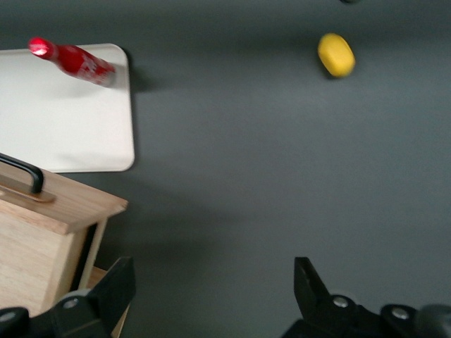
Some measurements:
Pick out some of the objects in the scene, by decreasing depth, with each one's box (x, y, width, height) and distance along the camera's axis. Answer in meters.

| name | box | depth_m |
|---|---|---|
| white tray | [0, 44, 135, 129] | 0.598 |
| red bottle | [28, 37, 87, 50] | 0.457 |
| wooden box | [0, 163, 127, 153] | 0.331 |

